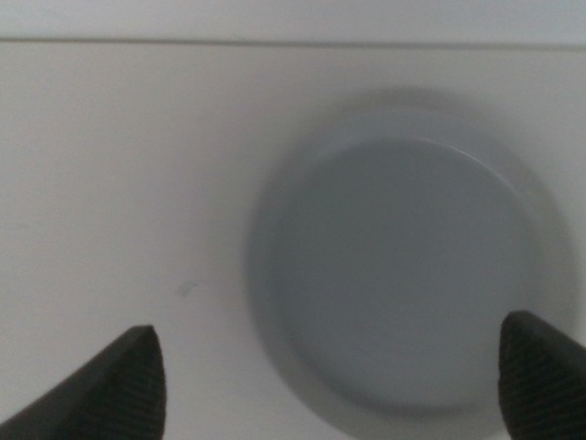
the point at (371, 235) distance from lens: 33 cm
the point at (226, 201) distance from lens: 34 cm
the point at (447, 392) distance from lens: 31 cm
the point at (570, 55) distance from lens: 36 cm
the point at (333, 243) distance from lens: 33 cm
